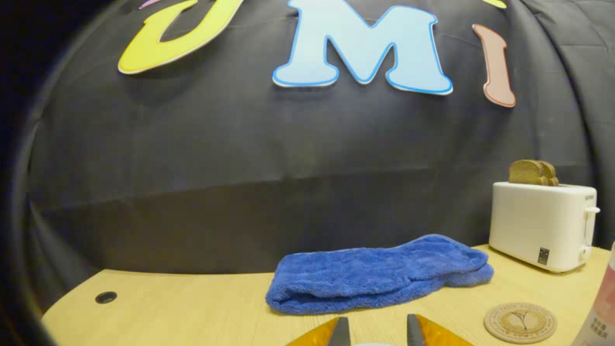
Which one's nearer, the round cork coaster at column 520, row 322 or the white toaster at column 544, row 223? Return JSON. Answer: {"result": "round cork coaster"}
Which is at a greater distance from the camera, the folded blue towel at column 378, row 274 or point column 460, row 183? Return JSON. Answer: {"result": "point column 460, row 183"}
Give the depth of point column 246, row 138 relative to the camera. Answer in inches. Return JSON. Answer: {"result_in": 17.8}
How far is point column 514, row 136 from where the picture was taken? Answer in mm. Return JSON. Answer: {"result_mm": 485}
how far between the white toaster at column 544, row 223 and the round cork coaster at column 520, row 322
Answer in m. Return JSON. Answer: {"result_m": 0.228}
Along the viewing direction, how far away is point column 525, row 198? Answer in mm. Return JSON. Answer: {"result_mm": 321}
